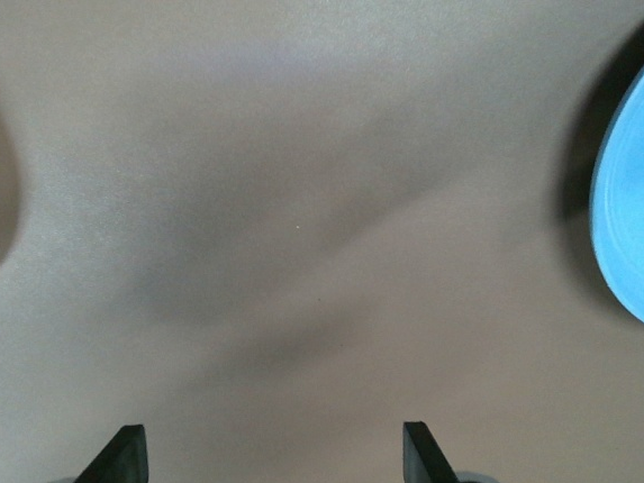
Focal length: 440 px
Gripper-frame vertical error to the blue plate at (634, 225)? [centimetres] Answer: up by 7.6 cm
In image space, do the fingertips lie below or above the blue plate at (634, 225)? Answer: below
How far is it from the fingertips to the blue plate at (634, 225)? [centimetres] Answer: 20.6 cm
